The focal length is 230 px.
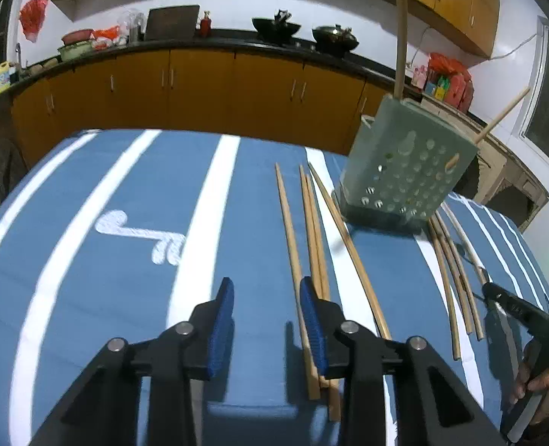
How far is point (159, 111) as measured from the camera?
1196 mm

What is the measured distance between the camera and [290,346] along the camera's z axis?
0.14m

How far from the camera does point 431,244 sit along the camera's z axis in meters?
0.26

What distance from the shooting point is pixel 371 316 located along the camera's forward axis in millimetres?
171

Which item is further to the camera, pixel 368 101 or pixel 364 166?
pixel 368 101

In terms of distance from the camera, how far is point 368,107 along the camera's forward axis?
1.22m

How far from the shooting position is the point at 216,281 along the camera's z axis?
0.555 ft

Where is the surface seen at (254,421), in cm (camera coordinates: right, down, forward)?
(-1.1, 11.9, 10.2)

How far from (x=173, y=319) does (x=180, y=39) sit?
1.55m

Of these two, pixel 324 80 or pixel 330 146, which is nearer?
pixel 324 80

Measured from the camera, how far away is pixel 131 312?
13.4 centimetres

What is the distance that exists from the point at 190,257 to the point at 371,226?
199 mm

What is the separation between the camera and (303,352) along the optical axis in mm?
141

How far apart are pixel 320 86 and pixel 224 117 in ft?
1.94

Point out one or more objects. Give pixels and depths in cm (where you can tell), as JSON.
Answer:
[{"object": "red bottle", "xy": [204, 24]}, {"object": "dark counter", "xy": [230, 43], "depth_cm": 95.4}]

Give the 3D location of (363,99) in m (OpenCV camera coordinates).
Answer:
(0.543, -0.745, 1.189)

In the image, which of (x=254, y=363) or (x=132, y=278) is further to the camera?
(x=132, y=278)

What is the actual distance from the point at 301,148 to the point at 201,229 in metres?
0.23
